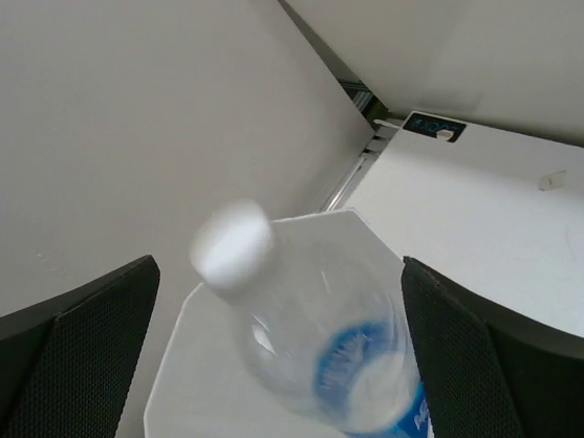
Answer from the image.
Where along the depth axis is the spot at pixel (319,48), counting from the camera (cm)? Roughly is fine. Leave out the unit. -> 67
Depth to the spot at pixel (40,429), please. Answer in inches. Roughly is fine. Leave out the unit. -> 3
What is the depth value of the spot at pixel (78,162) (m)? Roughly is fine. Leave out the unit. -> 0.53
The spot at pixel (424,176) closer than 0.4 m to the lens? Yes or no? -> No.
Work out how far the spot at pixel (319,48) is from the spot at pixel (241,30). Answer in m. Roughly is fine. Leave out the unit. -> 0.14
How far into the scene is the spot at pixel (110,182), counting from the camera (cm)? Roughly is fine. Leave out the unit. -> 56
